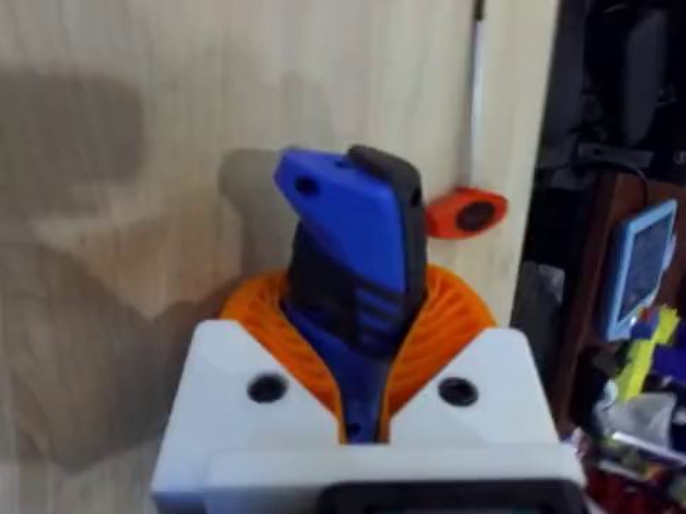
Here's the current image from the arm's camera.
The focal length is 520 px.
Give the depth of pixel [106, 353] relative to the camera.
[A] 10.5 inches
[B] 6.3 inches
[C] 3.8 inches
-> B
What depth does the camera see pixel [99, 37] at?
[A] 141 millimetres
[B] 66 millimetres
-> A
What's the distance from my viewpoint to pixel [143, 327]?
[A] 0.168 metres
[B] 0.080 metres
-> A
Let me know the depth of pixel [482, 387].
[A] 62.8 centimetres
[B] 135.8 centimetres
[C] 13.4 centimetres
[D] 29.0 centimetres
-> C
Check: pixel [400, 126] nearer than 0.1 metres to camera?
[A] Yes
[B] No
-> B
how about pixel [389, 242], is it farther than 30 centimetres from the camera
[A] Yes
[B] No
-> B
